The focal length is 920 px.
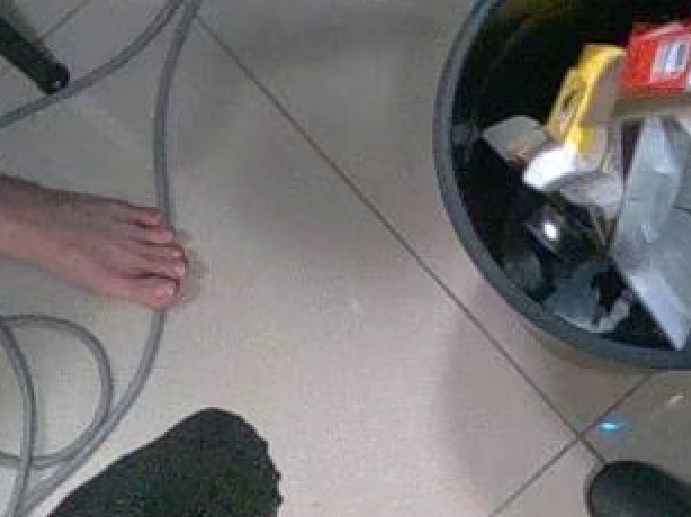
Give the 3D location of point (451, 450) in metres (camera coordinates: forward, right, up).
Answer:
(0.654, 0.077, -0.140)

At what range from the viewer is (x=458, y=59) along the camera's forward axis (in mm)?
459

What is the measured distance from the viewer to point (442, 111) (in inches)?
17.98

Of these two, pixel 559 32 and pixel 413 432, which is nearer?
pixel 559 32

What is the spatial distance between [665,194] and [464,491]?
26.7 centimetres

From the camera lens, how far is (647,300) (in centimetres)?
54.7

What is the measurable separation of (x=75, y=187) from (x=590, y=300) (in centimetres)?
41.1

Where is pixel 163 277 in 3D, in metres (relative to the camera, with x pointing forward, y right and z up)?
(0.712, -0.133, -0.017)

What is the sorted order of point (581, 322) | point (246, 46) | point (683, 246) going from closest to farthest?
point (683, 246)
point (581, 322)
point (246, 46)

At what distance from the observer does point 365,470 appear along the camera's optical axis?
0.663 metres

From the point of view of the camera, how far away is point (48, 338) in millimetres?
738

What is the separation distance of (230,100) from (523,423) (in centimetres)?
34.2

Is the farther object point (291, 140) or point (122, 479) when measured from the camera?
point (291, 140)

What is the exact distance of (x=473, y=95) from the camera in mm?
494

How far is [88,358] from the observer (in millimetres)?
728

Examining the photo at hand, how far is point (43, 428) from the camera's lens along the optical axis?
2.366 ft

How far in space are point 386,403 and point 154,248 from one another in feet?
0.686
